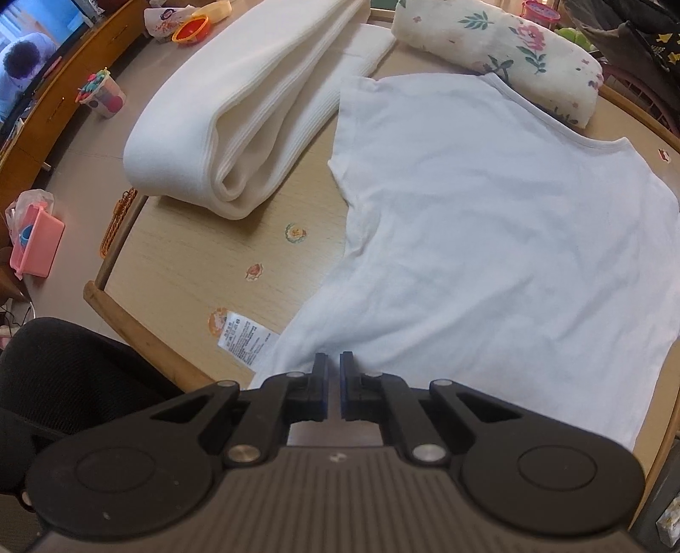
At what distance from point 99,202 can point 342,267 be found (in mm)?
1194

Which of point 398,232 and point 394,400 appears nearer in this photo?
point 394,400

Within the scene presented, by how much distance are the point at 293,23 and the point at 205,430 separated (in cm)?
26.3

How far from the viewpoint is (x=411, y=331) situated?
0.552 feet

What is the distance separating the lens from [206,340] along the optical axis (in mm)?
192

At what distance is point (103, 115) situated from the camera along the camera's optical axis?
1.03 m

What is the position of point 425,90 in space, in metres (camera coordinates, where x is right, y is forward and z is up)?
(0.068, 0.201, 0.149)

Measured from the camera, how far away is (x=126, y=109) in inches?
40.92

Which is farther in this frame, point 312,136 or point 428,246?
point 312,136

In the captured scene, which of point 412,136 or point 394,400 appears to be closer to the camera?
point 394,400

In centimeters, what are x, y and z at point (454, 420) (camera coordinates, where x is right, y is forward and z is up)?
(2.8, 6.6, -3.2)

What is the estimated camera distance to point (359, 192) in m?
0.19

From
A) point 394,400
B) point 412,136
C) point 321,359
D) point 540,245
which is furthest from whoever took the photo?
point 412,136

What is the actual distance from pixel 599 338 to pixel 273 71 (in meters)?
0.27

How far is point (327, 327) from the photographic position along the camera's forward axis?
6.78 inches

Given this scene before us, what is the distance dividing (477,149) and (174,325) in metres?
0.24

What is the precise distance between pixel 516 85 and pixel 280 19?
0.20 metres

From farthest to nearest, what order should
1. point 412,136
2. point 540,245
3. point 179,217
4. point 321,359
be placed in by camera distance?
point 179,217, point 412,136, point 540,245, point 321,359

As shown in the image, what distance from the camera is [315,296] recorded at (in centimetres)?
18.1

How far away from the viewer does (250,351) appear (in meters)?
0.18

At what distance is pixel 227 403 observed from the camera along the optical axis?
7.7 cm

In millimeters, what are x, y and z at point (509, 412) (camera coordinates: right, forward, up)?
(43, 65, -32)

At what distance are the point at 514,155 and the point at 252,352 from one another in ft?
0.71
